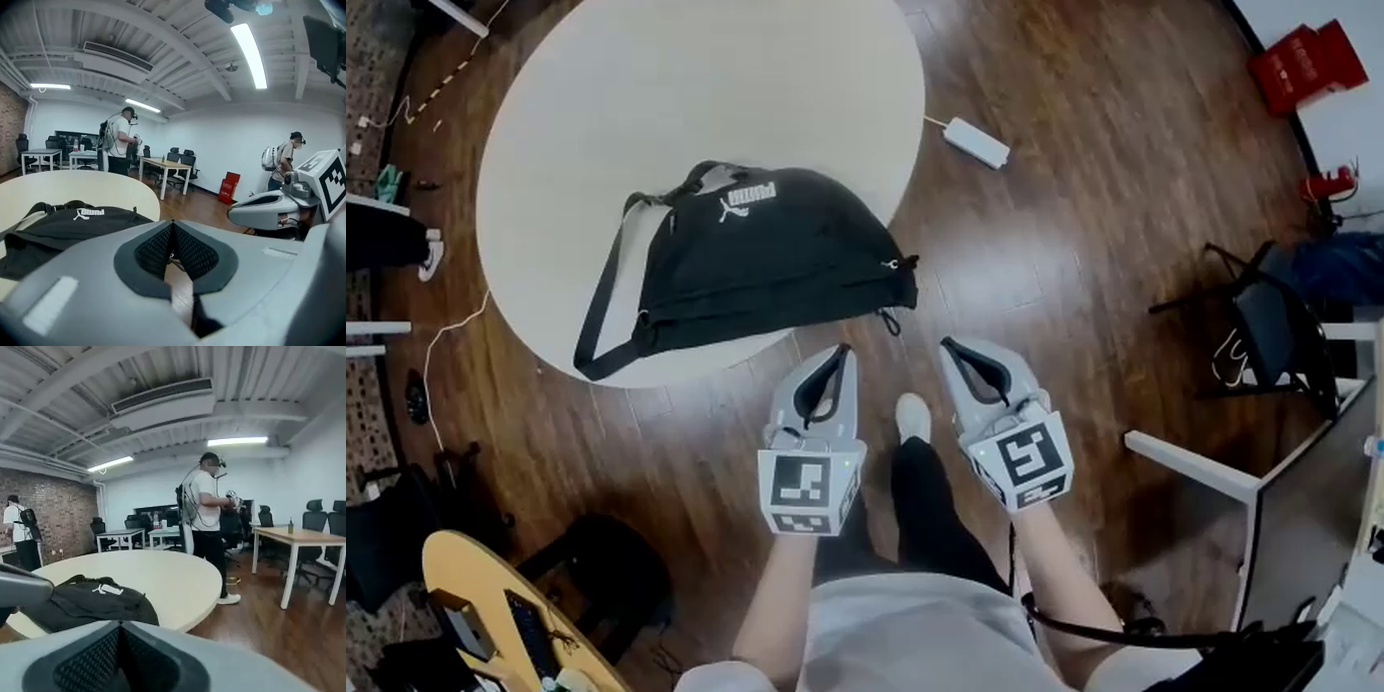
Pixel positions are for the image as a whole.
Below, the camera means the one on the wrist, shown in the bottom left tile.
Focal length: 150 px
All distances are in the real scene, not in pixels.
How far is point (230, 432) away from point (114, 555)? Answer in a sentence.
Answer: My estimate is 4.34 metres.
depth from camera for point (99, 422)
Tell me briefly.
Answer: Approximately 2.44 metres.
Depth estimate for point (1, 557), please. Answer in a sentence.
Answer: I'd say 1.30 metres.
Would you say point (9, 596) or point (114, 555) is farther from the camera? Answer in a sentence.
Answer: Point (114, 555) is farther.
What's the range from the camera to point (230, 432)? Answer in a sentence.
Answer: It's 3.96 metres away.
Which of the two, point (78, 422) or point (63, 480), is further from the camera? Tell me briefly.
Answer: point (63, 480)
how far point (1, 557) from point (99, 422)
Tell me briefly.
Answer: Straight line: 2.93 metres.
Point (9, 596) is how far from point (78, 422)? Tell me briefly.
Answer: Around 3.39 metres.
